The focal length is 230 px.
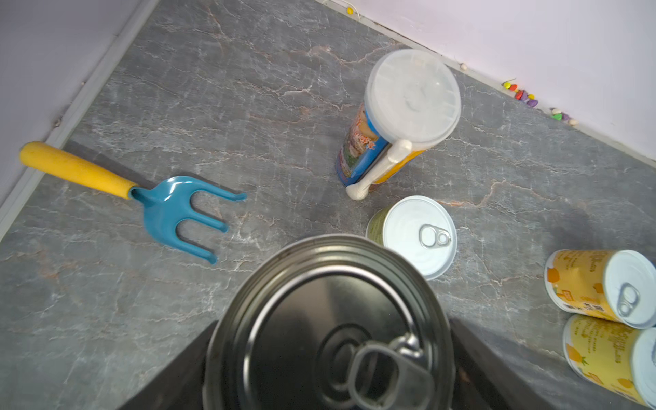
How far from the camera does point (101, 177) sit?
0.764 ft

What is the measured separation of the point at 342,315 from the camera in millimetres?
81

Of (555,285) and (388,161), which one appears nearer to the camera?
(388,161)

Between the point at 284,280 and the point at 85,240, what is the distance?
11.22 inches

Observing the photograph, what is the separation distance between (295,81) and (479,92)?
0.267m

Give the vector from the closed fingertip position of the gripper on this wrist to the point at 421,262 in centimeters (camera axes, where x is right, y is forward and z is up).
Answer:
(8.6, 12.3, -0.3)

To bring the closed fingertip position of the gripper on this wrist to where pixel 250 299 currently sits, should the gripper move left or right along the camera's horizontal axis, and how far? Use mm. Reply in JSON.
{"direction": "left", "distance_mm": 27}

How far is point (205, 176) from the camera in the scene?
264 mm

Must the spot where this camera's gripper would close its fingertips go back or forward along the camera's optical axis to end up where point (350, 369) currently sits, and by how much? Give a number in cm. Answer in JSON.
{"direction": "back", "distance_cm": 1.8}

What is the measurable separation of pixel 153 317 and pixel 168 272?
0.141 ft

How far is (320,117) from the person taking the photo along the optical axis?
0.296 meters

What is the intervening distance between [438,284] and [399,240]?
0.107 m

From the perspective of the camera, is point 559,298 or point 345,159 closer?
point 345,159

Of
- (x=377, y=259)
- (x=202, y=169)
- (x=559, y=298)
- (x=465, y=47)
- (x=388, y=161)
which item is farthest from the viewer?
(x=465, y=47)

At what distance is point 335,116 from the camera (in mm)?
299

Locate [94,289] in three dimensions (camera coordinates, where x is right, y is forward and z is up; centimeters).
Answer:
(-23.8, 23.1, -8.2)

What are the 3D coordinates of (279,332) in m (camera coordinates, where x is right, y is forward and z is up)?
(-0.017, 0.078, -0.041)

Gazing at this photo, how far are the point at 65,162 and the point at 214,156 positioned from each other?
0.135m

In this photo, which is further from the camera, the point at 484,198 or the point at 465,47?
the point at 465,47

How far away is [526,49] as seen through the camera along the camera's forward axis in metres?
0.314

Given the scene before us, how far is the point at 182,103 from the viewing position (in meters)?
0.275

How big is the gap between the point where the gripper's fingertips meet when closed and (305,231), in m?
0.177

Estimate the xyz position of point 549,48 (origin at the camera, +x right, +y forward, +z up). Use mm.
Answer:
(289, 303, 191)

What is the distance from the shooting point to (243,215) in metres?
0.262

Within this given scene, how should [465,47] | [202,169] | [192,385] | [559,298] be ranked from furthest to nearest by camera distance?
[465,47], [559,298], [202,169], [192,385]

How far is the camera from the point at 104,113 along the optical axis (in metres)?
0.261

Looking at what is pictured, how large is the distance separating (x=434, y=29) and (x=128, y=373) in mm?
534
